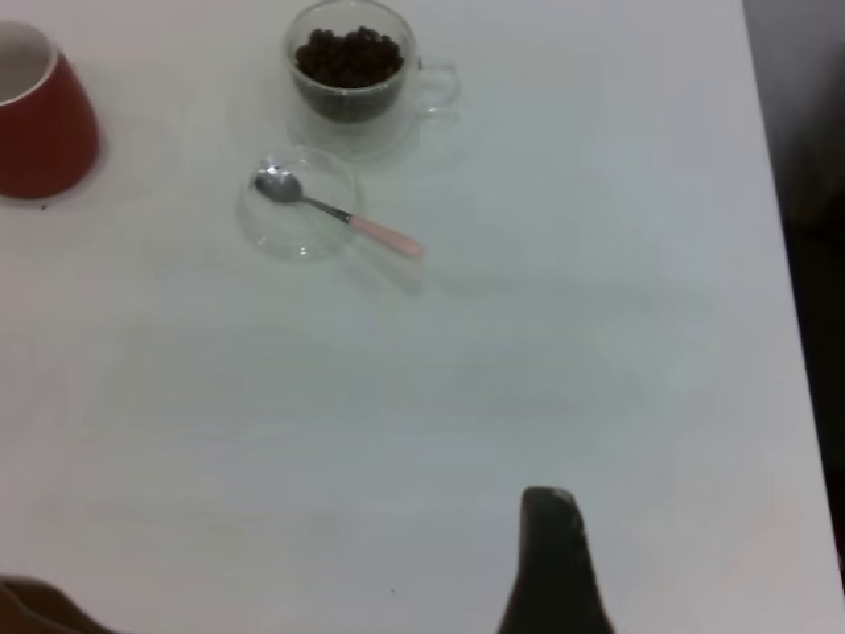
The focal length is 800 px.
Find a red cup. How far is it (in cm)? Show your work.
Pixel: (48, 122)
Endpoints: (49, 38), (49, 194)
Apparent size = 194 − 38 = 156 px
Real size ≈ 10.1 cm
Depth = focal length × real size / apparent size = 800 × 10.1 / 156 = 51.8 cm
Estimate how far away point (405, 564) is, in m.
0.44
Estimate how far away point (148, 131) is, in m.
0.57
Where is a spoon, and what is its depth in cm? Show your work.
Pixel: (277, 184)
Endpoints: (256, 175), (423, 249)
Apparent size = √((423 − 256)² + (249 − 175)²) = 183 px
Real size ≈ 12.9 cm
Depth = focal length × real size / apparent size = 800 × 12.9 / 183 = 56.4 cm
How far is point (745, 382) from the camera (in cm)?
50.5
